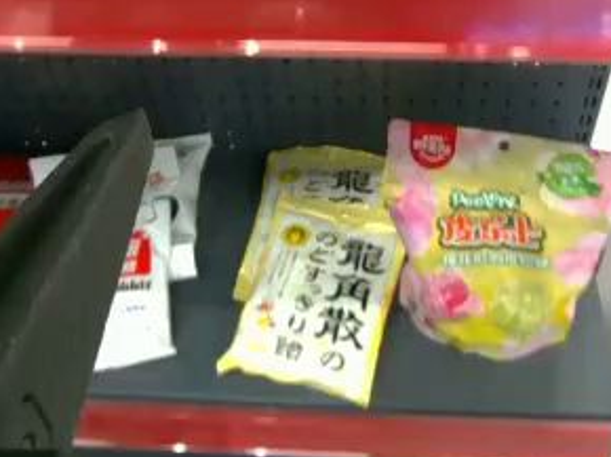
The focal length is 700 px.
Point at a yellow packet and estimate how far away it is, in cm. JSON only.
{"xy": [312, 316], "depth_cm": 60.9}
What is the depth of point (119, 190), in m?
0.109
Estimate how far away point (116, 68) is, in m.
0.716
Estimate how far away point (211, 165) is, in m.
0.773
